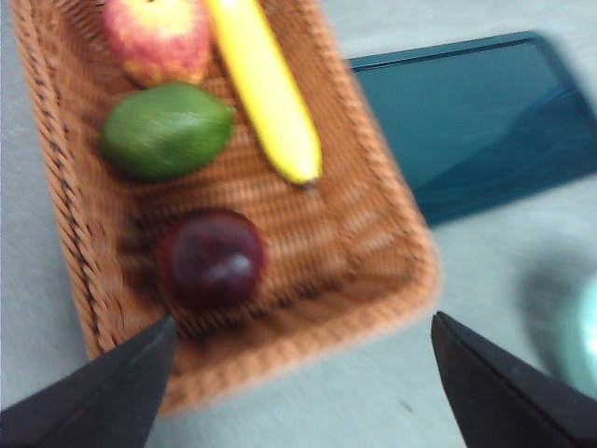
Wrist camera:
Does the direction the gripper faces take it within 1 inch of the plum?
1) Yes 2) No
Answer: 2
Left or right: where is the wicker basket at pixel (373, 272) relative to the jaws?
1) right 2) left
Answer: 1
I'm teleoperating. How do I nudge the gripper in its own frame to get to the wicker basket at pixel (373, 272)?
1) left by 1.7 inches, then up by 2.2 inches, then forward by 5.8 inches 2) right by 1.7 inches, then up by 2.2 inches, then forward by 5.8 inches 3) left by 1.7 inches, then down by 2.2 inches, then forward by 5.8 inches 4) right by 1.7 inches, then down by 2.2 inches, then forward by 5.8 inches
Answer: 4
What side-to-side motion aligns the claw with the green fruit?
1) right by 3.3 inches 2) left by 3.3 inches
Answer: 2
